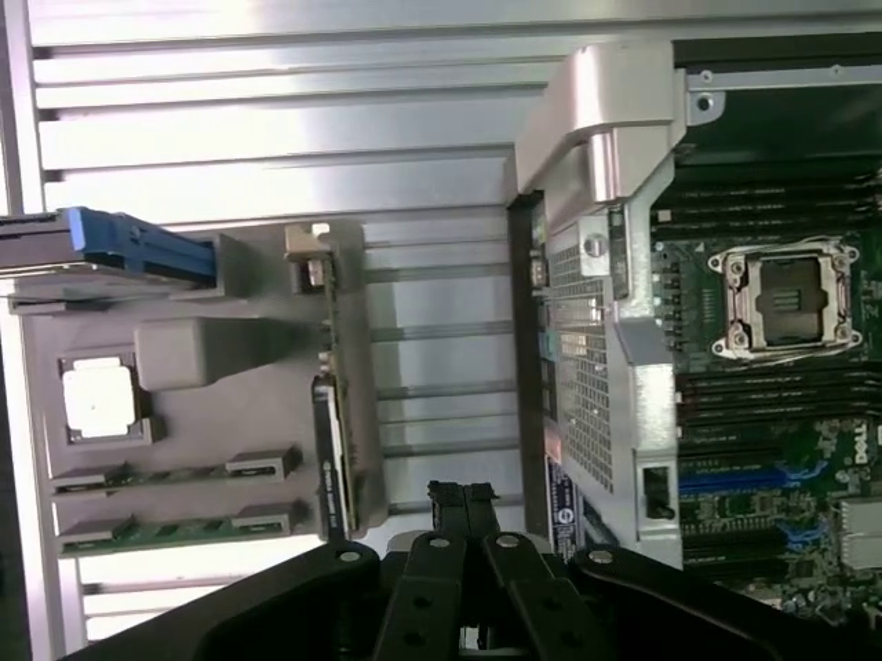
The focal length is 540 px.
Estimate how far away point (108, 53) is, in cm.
35.5
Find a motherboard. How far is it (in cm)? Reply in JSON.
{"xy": [771, 412], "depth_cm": 36.0}
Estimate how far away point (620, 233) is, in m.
0.22
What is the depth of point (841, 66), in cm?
20.3
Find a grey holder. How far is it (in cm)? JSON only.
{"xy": [208, 351], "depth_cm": 22.5}
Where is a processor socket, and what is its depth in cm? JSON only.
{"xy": [786, 296], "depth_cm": 35.6}
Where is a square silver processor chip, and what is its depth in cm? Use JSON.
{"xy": [98, 401], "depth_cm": 34.0}
